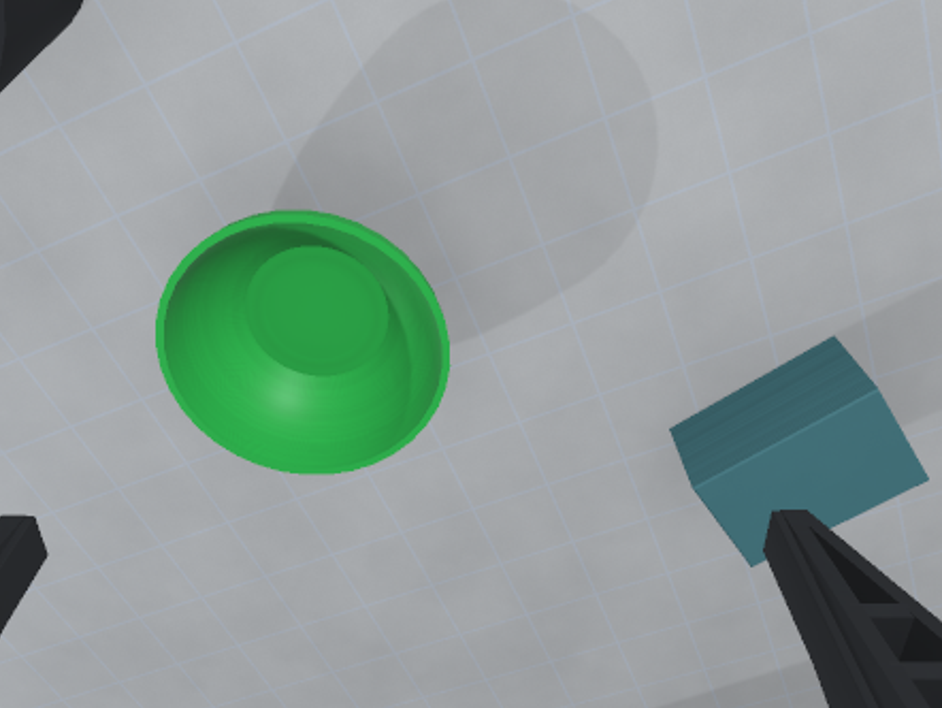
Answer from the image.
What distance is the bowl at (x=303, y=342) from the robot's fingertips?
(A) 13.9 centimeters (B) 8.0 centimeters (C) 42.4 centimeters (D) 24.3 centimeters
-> (D)
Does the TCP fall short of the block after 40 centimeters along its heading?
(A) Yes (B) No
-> (B)
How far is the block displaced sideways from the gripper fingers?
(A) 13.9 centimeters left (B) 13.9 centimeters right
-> (B)
